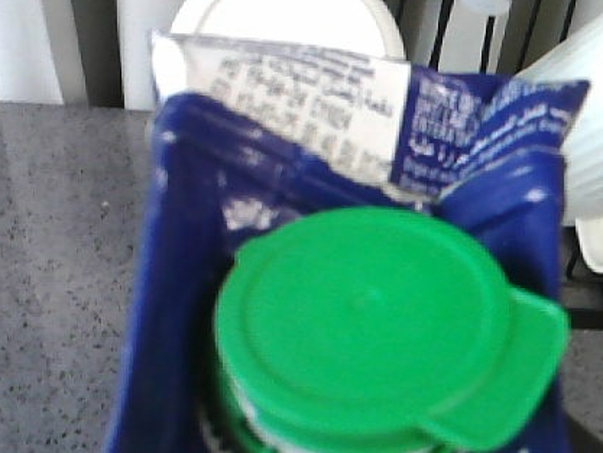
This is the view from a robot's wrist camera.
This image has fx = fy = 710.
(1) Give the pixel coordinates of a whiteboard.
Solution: Not in the image
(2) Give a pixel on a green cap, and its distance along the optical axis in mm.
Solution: column 359, row 324, 72 mm
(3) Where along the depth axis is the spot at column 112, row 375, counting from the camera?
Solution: 316 mm
